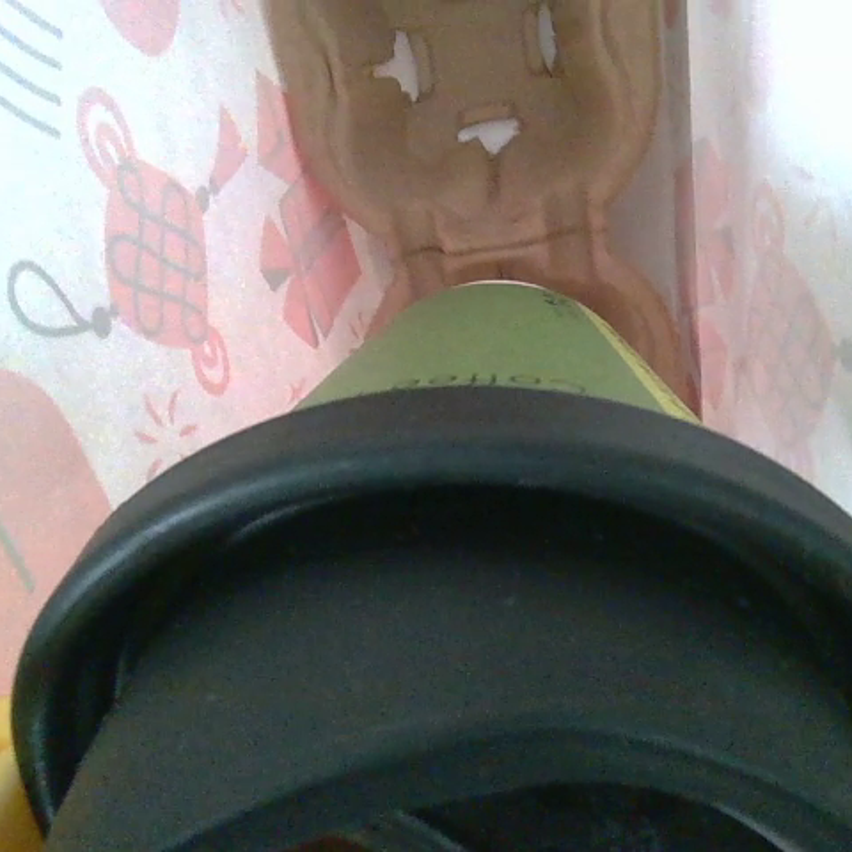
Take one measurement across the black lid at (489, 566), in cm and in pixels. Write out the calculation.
Physical size: about 3.1 cm
Endpoints: (489, 389), (489, 796)
Size in the image = 796 - 389 = 407 px
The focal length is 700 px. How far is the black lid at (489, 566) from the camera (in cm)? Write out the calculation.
Distance from the camera = focal length * physical size / size in the image = 700 * 3.1 / 407 = 5.3 cm
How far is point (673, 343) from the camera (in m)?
0.161
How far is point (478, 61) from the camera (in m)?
0.143
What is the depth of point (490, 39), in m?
0.141
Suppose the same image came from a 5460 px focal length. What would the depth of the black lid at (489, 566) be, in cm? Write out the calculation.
Distance from the camera = focal length * physical size / size in the image = 5460 * 3.1 / 407 = 41.6 cm
